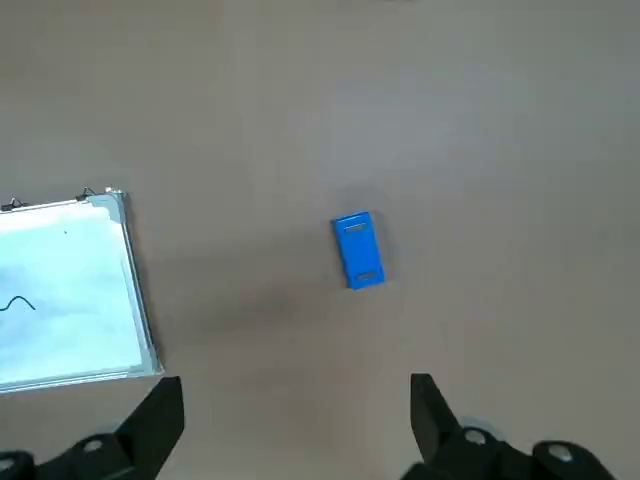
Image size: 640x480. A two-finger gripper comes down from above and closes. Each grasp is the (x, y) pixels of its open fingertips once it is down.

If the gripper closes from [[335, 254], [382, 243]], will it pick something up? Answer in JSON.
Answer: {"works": true}

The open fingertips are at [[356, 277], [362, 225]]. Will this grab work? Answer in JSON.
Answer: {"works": false, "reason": "too_narrow"}

